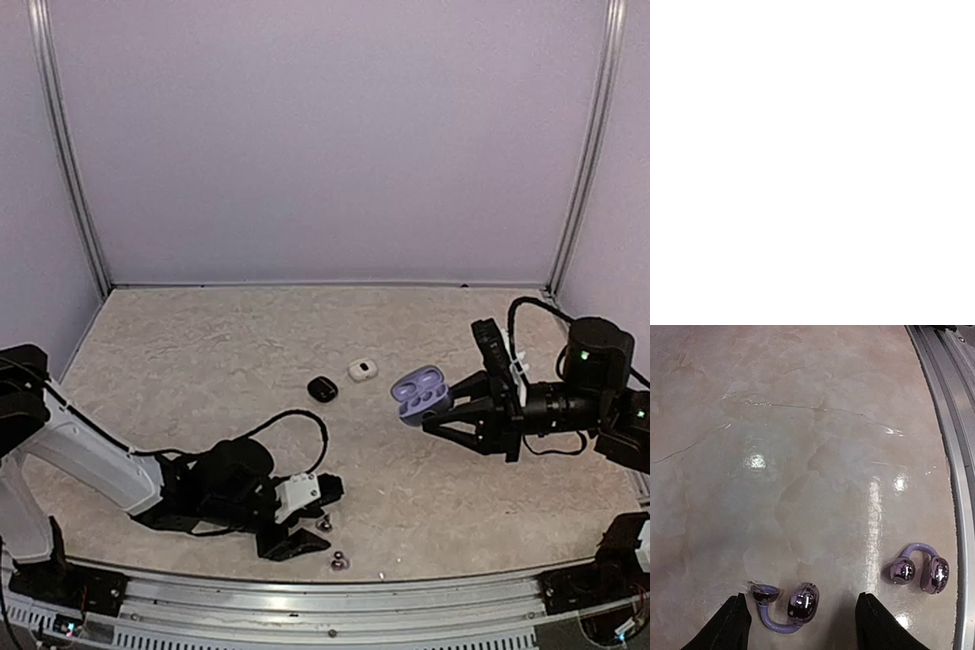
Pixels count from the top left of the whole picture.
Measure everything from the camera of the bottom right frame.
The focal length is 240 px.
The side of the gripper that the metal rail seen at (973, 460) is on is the right.
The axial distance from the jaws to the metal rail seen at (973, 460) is 0.067 m.
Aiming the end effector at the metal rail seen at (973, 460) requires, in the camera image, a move up.
